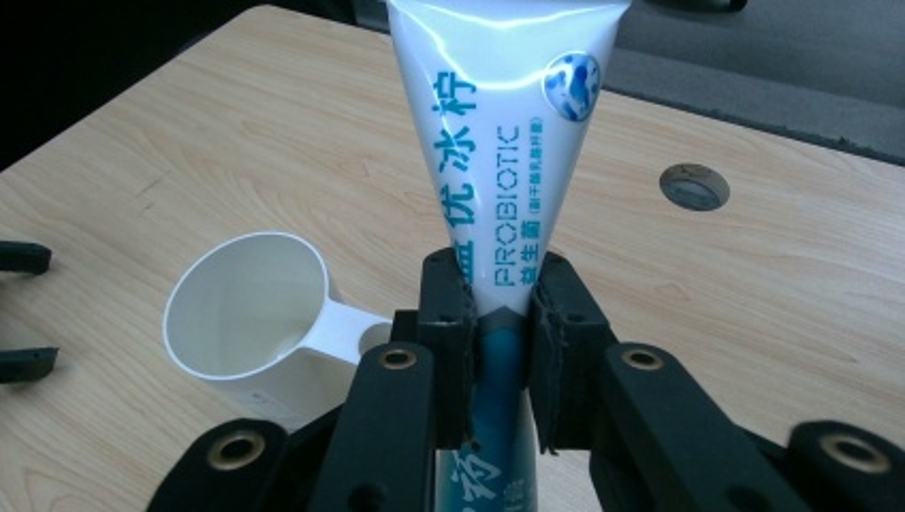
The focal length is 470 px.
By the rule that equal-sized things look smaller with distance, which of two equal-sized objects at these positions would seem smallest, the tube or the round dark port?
The round dark port.
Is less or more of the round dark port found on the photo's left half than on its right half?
Less.
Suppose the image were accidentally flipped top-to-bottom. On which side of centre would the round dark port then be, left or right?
Right.
